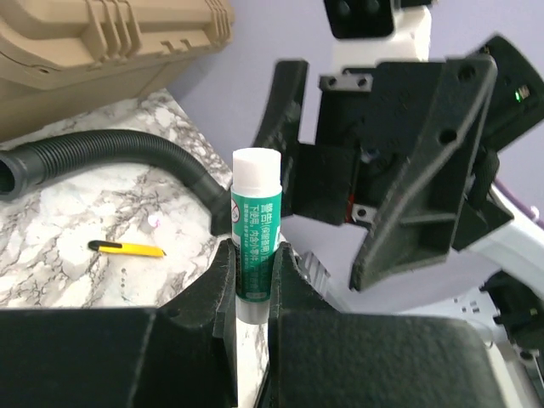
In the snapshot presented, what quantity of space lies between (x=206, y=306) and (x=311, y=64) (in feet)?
2.080

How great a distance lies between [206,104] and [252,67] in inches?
5.24

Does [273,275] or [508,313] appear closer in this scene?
[273,275]

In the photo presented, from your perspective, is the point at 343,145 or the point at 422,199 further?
the point at 343,145

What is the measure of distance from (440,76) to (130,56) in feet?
0.989

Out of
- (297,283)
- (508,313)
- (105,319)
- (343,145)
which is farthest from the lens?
(508,313)

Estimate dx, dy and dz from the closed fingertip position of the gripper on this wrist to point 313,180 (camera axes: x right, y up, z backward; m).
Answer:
(0.032, 0.037, -0.070)

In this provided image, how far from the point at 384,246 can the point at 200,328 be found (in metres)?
0.095

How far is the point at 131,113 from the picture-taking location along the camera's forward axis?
578mm

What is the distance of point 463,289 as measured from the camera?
0.783 meters

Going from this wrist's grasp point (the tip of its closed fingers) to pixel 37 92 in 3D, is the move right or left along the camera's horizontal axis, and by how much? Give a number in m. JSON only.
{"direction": "left", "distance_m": 0.222}

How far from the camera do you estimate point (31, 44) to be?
9.66 inches

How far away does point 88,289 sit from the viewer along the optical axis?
382mm

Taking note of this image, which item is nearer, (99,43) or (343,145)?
(343,145)

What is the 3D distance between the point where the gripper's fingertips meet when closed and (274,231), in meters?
0.021

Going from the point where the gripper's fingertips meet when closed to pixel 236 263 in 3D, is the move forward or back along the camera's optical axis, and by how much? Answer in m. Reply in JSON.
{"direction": "back", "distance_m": 0.020}

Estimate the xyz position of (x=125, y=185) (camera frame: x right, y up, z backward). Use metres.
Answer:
(-0.223, 0.033, -0.495)

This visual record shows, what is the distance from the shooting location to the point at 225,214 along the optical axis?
0.555ft

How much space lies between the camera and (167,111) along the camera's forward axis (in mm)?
662

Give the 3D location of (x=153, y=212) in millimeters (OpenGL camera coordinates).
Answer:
(-188, -7, -514)

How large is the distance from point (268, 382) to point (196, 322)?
0.530 m

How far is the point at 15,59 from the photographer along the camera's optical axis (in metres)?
0.243

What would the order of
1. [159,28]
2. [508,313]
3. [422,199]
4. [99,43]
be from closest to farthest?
[422,199]
[99,43]
[159,28]
[508,313]

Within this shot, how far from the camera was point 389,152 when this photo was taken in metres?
0.189

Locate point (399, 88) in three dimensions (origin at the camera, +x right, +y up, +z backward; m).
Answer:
(0.068, 0.065, -0.182)

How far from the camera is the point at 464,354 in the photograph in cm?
3.0

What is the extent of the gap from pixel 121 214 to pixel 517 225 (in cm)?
46.9
